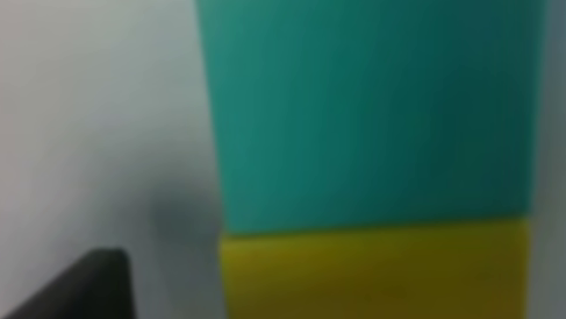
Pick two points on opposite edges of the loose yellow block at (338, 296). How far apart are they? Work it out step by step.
Physical span ~ 4.2 cm
Edges: (226, 296), (524, 296)
Span in pixels = 524 - 226 = 298 px
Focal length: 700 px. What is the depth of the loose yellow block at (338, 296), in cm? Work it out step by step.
Distance = focal length * physical span / span in pixels = 700 * 4.2 / 298 = 9.9 cm
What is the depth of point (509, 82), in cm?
9.1
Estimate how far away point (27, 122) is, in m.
0.124
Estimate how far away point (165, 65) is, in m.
0.122
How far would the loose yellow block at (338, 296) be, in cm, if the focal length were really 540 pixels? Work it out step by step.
Distance = focal length * physical span / span in pixels = 540 * 4.2 / 298 = 7.6 cm
